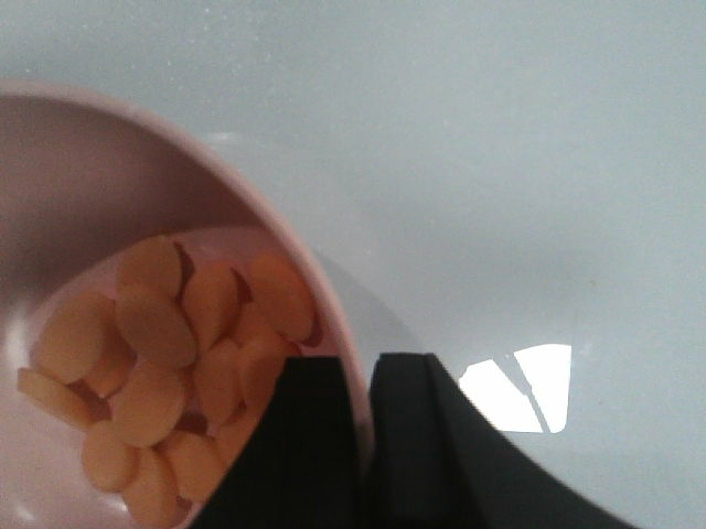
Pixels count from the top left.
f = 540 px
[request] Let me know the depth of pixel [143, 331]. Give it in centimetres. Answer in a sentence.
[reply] The z-distance from the camera to pixel [143, 331] is 14.7 centimetres.
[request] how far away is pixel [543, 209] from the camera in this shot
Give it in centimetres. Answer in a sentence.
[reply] Measured from the camera, pixel [543, 209] is 15.2 centimetres away.
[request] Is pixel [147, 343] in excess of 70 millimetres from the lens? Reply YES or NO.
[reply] YES
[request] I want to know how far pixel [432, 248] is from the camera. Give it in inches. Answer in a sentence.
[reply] From where the picture was taken, pixel [432, 248] is about 6.1 inches away.
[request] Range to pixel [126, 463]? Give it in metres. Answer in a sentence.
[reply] Pixel [126, 463] appears at a camera distance of 0.146 metres.
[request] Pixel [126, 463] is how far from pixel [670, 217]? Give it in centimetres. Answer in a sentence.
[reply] The actual distance between pixel [670, 217] and pixel [126, 463] is close to 16.1 centimetres.
